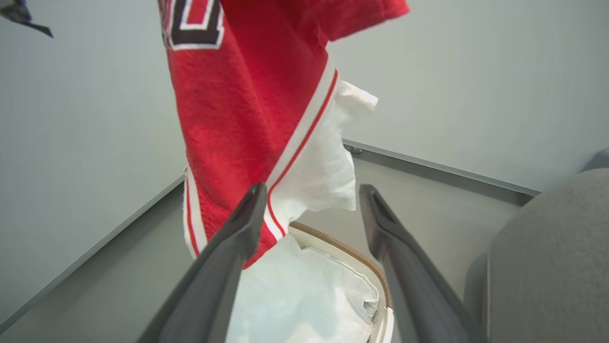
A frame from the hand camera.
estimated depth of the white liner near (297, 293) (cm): 43.5
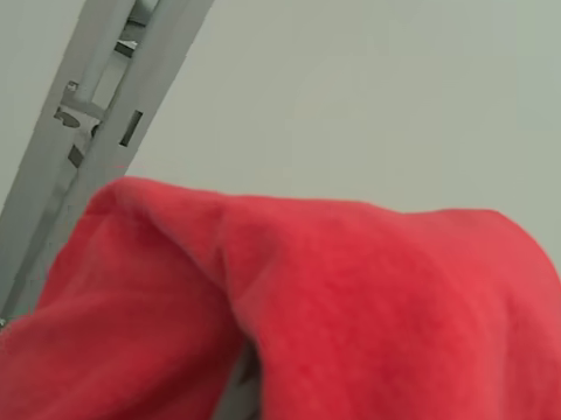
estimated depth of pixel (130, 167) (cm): 53.1
